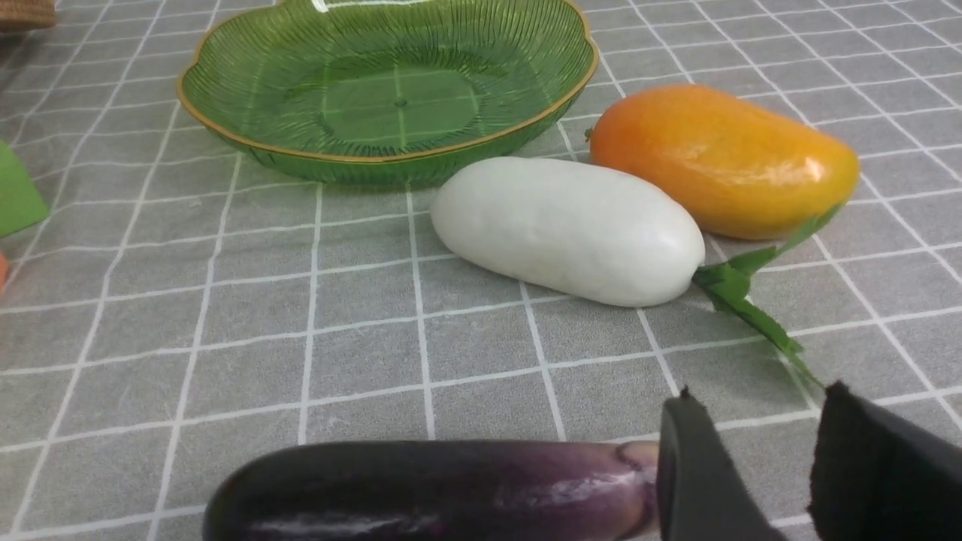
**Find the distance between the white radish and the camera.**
Approx. 276 mm.

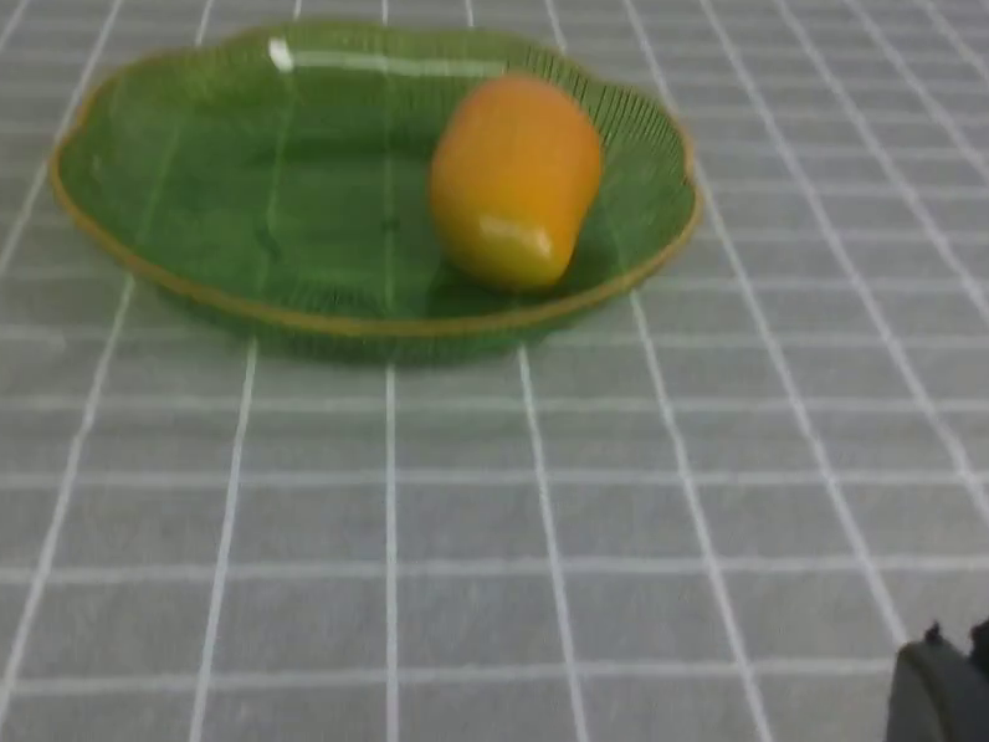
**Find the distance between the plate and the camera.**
Approx. 481 mm.

